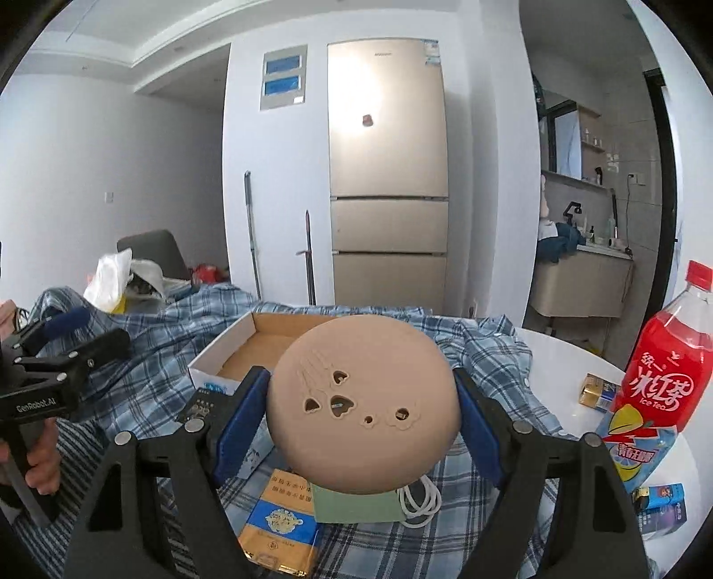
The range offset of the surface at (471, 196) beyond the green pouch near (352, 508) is 53.3in.
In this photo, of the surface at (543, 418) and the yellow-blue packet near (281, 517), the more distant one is the surface at (543, 418).
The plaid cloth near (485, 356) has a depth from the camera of 12.4in.
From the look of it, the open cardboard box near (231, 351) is 14.8in from the camera.
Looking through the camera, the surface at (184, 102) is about 87.0in away.
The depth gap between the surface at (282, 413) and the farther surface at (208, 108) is 100.2in.
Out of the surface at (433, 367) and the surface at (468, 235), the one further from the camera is the surface at (468, 235).
